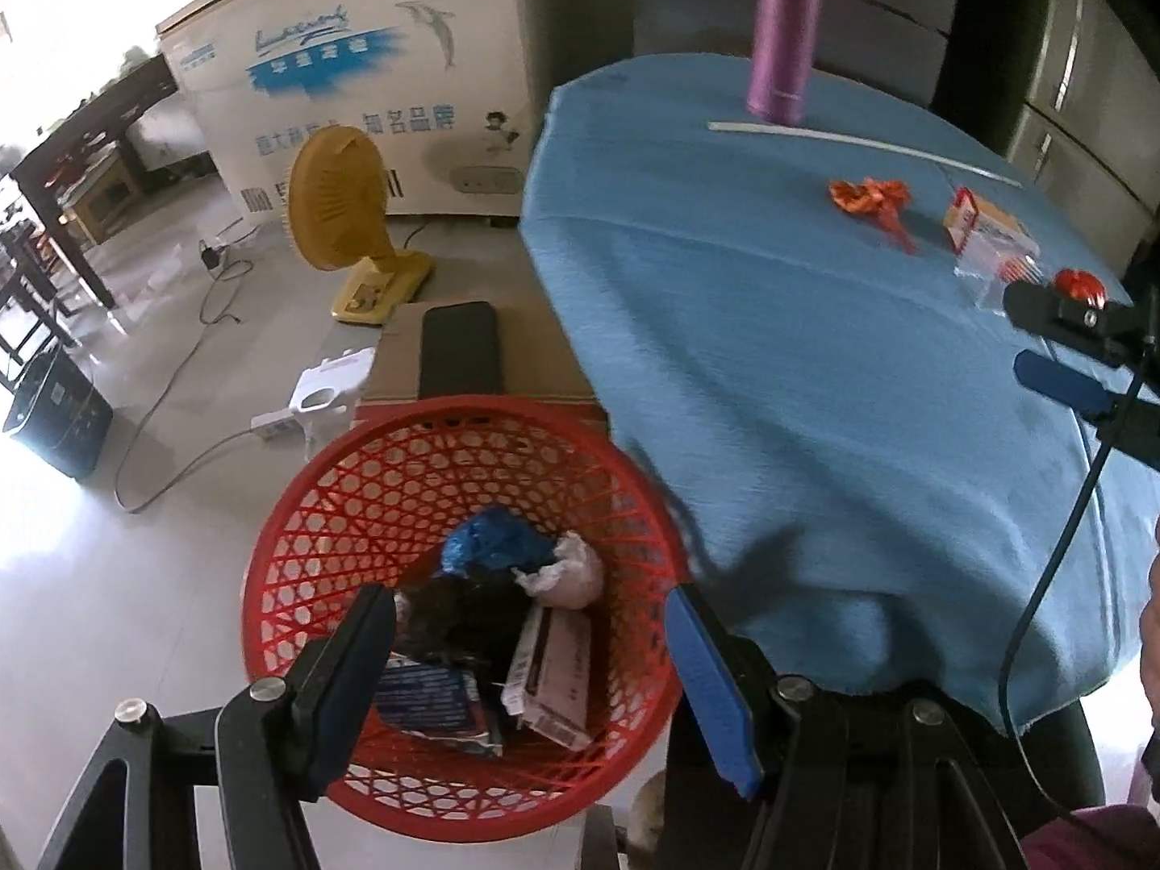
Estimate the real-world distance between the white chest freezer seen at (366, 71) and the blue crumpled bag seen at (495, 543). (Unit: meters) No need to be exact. approximately 1.14m
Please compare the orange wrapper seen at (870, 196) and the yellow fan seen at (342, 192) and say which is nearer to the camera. the orange wrapper
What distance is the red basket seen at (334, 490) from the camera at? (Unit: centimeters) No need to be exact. approximately 29cm
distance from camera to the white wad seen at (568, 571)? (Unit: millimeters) approximately 295mm
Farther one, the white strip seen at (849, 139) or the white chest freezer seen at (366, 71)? the white chest freezer
